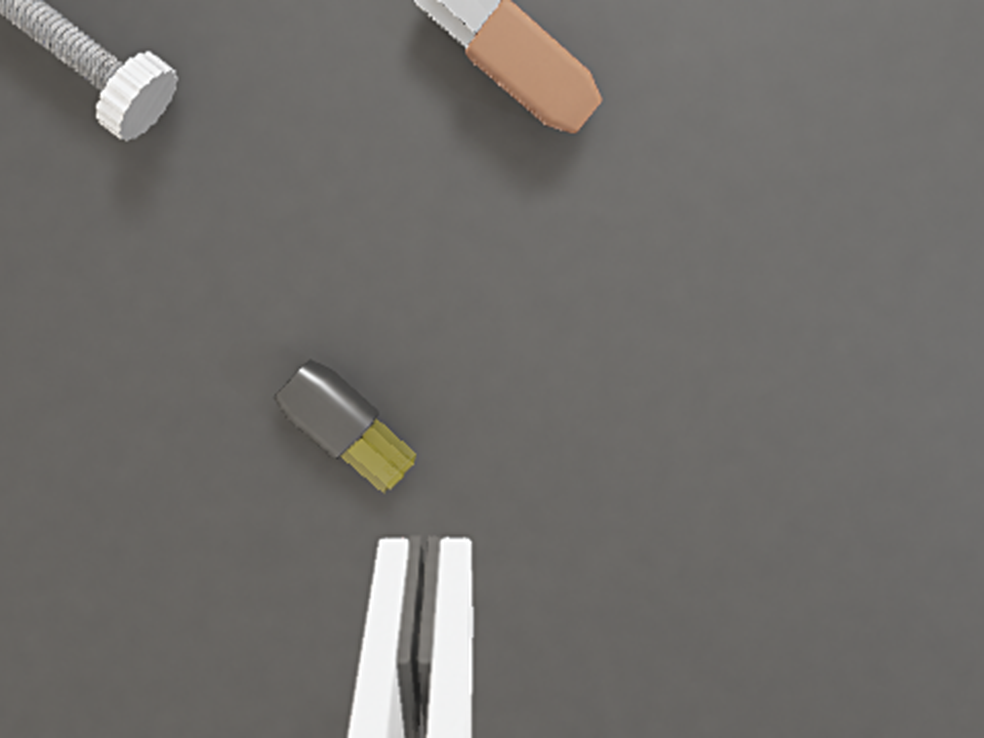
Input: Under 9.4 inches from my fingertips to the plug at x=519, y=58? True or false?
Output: true
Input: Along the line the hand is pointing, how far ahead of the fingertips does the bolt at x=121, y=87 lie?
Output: 3.0 inches
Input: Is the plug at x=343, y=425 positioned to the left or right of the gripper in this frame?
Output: left
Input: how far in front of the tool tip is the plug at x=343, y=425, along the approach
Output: 2.4 inches
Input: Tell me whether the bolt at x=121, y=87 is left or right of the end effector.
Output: left
